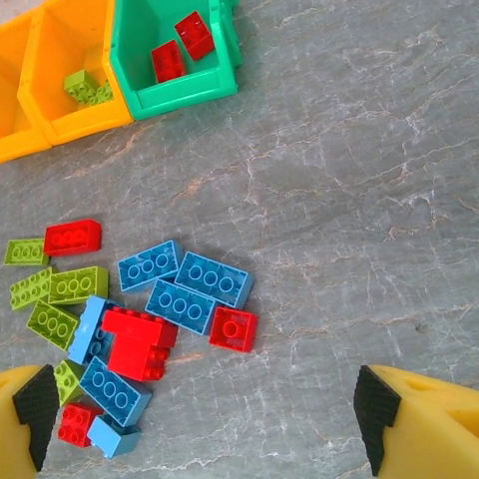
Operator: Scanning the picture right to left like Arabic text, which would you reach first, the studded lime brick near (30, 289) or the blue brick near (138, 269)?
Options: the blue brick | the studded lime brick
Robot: the blue brick
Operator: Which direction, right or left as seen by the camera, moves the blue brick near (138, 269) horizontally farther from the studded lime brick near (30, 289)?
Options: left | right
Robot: right
